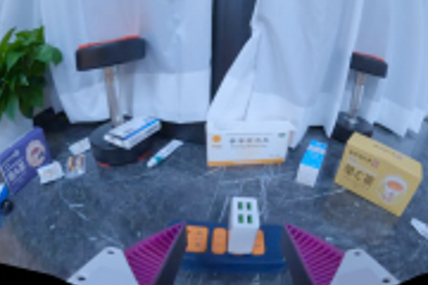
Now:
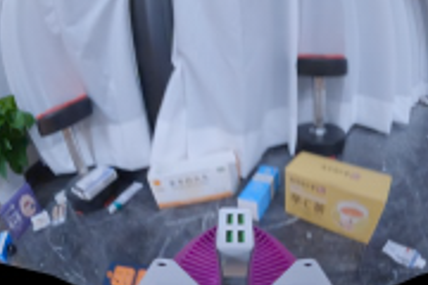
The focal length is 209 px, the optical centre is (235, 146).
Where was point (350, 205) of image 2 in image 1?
[395, 179]
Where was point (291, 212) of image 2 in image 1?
[340, 183]
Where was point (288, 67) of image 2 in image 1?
[343, 59]
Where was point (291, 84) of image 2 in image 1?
[342, 74]
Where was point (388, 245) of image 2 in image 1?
[413, 221]
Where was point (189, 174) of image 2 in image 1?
[251, 135]
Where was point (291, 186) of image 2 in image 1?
[348, 158]
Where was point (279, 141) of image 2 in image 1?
[317, 122]
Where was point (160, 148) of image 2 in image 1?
[222, 104]
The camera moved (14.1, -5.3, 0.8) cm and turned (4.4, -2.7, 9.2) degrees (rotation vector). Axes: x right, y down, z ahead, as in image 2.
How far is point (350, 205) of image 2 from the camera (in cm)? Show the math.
Match in image 1: (395, 179)
Lens distortion: too large to triangulate
Estimated depth ≈ 26.4 cm
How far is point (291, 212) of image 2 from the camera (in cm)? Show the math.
Match in image 1: (340, 183)
Lens distortion: too large to triangulate
Estimated depth ≈ 36.0 cm
